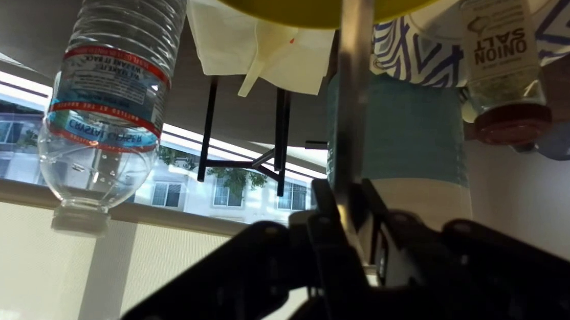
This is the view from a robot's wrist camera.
**Question:** Say whether the point at (537, 156) sits closer to the lens than the spoon at (352, 110) does.
**Answer:** no

**Question:** Which of these is closer to the viewer: the point at (77, 195) or the point at (313, 15)?
**Answer:** That's the point at (77, 195).

**Question:** I'd like to know the distance between the point at (429, 28) and the spoon at (352, 110).
**Answer:** Just about 8.2 inches.

**Question:** How far off is the point at (77, 195) from the point at (313, 15)?
**Answer:** Roughly 6.5 inches in a straight line.

**Question:** Is the distance from the camera to the point at (312, 27) greater than the distance to the point at (429, 28)?
**Answer:** no

**Question:** If I drew a straight line from the point at (102, 72) to the point at (51, 136), how long would it be?
**Answer:** It's about 1.7 inches.

